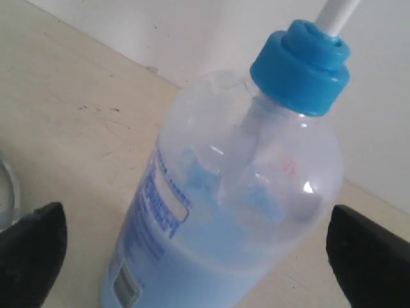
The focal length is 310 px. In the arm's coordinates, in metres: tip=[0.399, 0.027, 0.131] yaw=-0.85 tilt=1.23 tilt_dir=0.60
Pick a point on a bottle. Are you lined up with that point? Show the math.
Bottle: pixel (237, 193)
Spot straight below the gripper: (202, 225)
Offset right in the image ~ 0.008 m
Offset up in the image ~ 0.005 m
Image right, in the arm's axes = (cos(yaw), sin(yaw)) = (cos(-0.85), sin(-0.85)) = (0.660, -0.751)
Image up, in the arm's axes = (-sin(yaw), cos(yaw)) = (0.751, 0.660)
Move = offset right * image right + offset up * image up = 0.008 * (0.660, -0.751) + 0.005 * (0.751, 0.660) = (0.009, -0.003) m
New position = tip + move = (0.399, 0.027) + (0.009, -0.003) = (0.408, 0.024) m
Length of the move = sqrt(0.009**2 + (-0.003)**2) = 0.009 m
Lined up (within 0.02 m)? 0.009 < 0.02, so yes
